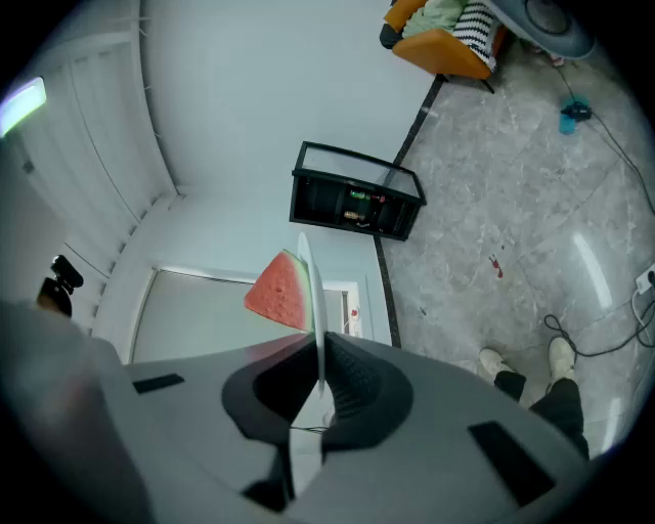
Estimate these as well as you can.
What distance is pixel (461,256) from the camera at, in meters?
roughly 0.771 m

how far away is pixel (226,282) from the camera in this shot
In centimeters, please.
roughly 132.7 cm

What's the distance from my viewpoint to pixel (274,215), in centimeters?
roughly 169.8 cm

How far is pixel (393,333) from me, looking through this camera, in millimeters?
roughly 1233 mm

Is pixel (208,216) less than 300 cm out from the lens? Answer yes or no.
yes

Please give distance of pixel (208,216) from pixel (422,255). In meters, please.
roughly 2.254 m

